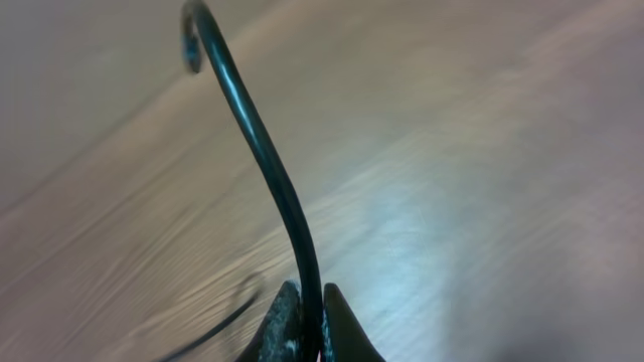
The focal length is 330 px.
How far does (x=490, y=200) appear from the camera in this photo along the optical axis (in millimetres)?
385

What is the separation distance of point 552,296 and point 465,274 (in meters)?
0.086

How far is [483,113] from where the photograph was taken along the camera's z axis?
0.419 meters

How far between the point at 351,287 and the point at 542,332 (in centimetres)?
20.5

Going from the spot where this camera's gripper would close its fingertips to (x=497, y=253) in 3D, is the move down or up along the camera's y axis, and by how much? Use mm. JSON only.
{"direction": "down", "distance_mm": 49}

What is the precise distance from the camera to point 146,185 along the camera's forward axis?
0.564 meters

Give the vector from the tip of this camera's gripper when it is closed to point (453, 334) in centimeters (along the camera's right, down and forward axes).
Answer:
(14.8, 13.6, 26.2)

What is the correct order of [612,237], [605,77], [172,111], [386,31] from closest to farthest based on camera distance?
[612,237] < [605,77] < [386,31] < [172,111]

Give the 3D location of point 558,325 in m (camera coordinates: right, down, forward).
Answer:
(0.245, 0.149, 0.330)

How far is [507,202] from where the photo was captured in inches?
14.92

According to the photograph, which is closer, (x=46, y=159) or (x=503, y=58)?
(x=503, y=58)

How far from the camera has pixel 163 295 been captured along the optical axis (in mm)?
488

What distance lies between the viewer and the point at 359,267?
410 mm

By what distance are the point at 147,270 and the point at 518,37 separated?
0.637m

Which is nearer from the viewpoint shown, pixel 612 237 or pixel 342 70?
pixel 612 237

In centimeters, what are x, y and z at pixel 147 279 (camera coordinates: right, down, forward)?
(-26.7, 15.5, 50.5)

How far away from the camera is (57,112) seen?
0.562m

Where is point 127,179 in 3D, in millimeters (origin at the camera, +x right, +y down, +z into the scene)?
(-345, 0, 585)

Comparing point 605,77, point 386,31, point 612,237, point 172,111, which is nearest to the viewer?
point 612,237

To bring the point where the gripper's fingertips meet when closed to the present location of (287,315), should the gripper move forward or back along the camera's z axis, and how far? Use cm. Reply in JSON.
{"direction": "back", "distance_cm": 2.3}

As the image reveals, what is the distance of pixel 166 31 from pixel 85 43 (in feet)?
0.401

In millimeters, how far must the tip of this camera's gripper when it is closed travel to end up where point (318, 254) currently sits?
342

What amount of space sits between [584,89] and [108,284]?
28.80 inches

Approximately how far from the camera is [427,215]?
1.323ft

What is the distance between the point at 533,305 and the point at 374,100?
31.7cm

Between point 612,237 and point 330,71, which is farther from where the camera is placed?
point 330,71

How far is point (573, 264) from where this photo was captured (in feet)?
1.120
